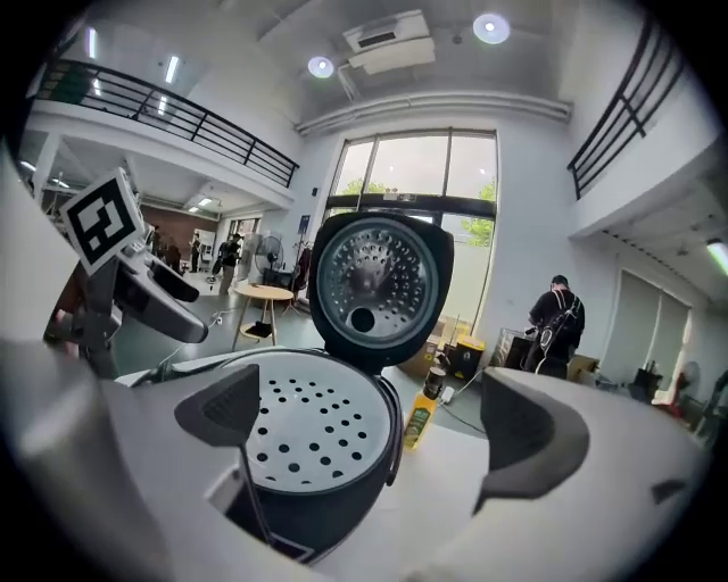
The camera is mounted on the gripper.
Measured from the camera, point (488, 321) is 212 centimeters away.
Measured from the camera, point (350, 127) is 329 centimeters away.
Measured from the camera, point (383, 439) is 16 centimeters away.
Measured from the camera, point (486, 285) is 228 centimeters away.
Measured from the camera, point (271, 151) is 324 centimeters away.
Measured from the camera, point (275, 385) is 24 centimeters away.
